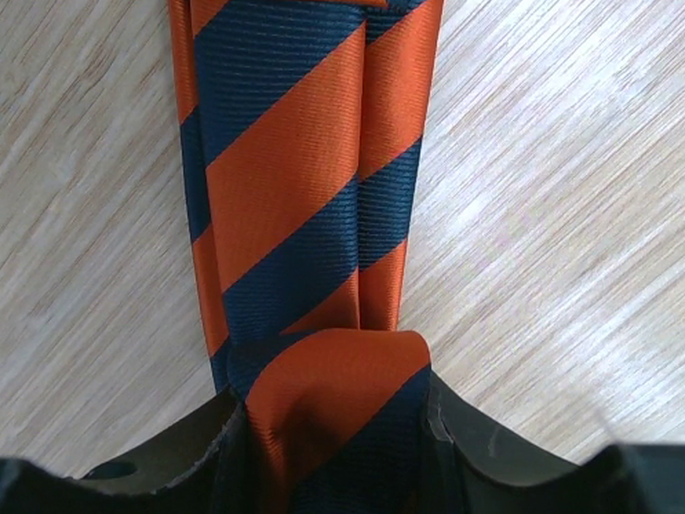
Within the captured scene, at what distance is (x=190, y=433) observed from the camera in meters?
0.085

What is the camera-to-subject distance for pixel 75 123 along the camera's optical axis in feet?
0.390

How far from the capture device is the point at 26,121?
118 mm

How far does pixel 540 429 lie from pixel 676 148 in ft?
0.308

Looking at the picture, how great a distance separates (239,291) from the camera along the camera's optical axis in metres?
0.128

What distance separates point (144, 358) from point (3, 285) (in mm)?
39

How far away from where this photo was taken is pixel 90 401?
0.151m

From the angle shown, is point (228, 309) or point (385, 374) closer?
point (385, 374)

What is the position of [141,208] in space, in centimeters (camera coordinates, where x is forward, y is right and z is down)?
(12.9, -4.7, -1.1)

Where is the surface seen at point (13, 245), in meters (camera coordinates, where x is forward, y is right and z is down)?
(0.129, -0.079, -0.003)

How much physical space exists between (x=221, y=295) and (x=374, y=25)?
71 millimetres

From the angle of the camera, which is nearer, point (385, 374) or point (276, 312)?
point (385, 374)

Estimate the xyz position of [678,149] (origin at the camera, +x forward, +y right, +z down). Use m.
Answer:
(0.135, 0.085, -0.027)

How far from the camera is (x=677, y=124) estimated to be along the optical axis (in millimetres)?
132

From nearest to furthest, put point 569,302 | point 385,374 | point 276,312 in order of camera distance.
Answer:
point 385,374 < point 276,312 < point 569,302

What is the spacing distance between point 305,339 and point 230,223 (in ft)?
0.101

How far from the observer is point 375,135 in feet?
0.391

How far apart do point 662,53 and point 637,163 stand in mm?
26

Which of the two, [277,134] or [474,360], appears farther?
[474,360]

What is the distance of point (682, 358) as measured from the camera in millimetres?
166

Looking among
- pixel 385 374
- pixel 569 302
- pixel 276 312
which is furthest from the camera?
pixel 569 302

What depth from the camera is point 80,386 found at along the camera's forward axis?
5.86 inches
